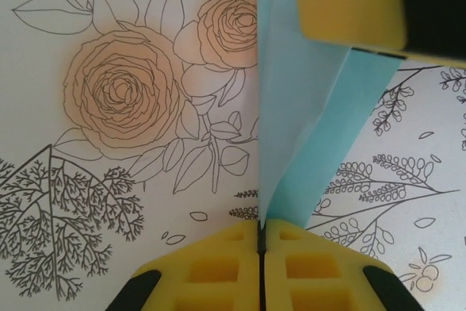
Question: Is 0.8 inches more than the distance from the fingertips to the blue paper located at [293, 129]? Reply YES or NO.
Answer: NO

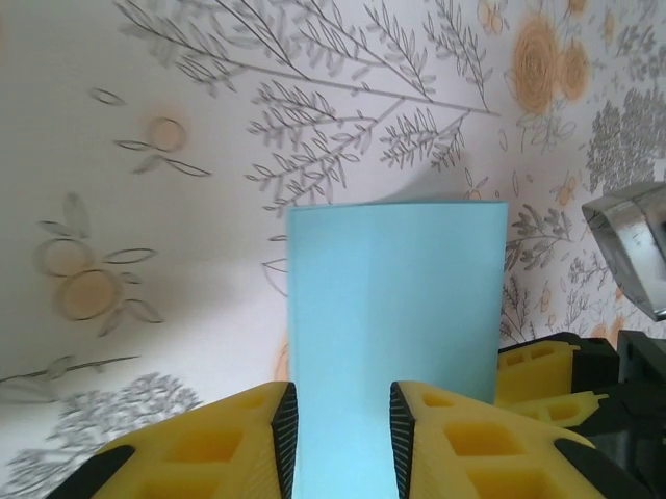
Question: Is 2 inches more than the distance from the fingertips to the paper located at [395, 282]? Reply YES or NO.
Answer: NO

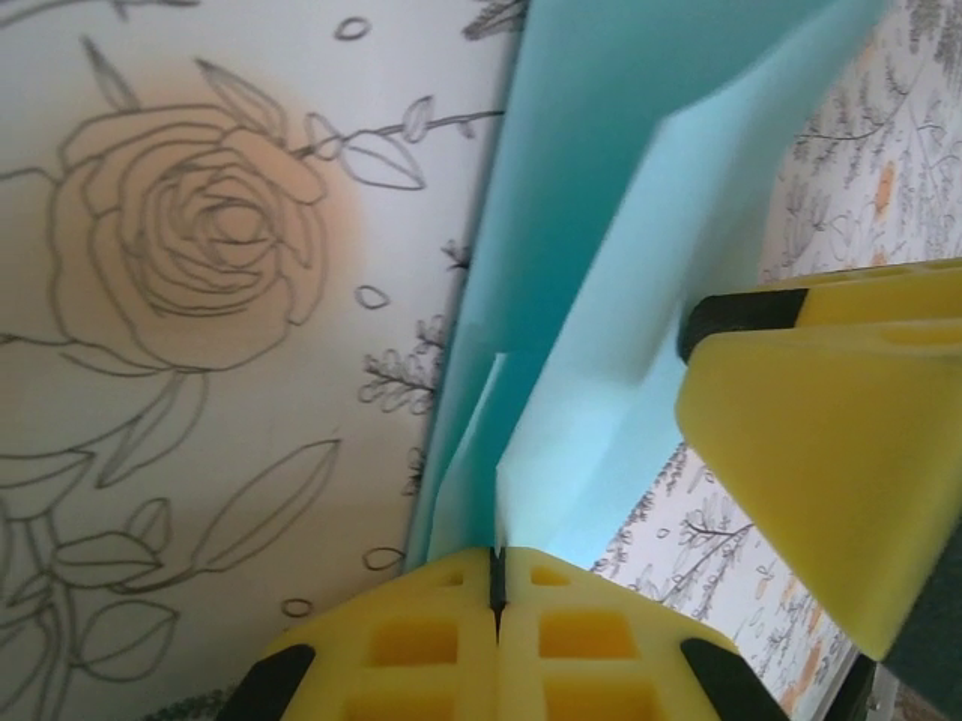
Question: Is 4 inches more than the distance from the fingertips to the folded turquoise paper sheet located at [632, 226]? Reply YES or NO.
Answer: YES

